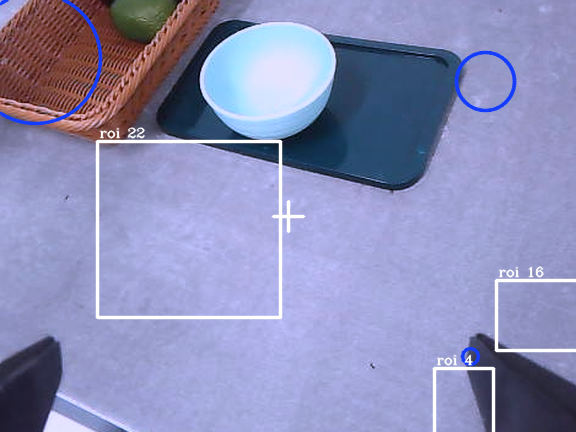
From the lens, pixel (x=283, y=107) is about 52.8 cm away.
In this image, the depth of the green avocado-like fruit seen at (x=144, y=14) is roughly 56.0 cm.
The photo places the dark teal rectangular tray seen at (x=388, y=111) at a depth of 50.9 cm.
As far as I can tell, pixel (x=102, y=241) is 48.2 cm from the camera.
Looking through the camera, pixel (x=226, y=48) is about 50.9 cm away.
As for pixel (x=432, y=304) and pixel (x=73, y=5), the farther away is pixel (x=73, y=5).
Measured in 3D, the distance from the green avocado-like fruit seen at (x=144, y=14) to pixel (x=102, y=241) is 24.1 cm.
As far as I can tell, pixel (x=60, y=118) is 48.7 cm from the camera.
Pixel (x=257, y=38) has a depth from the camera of 51.7 cm.
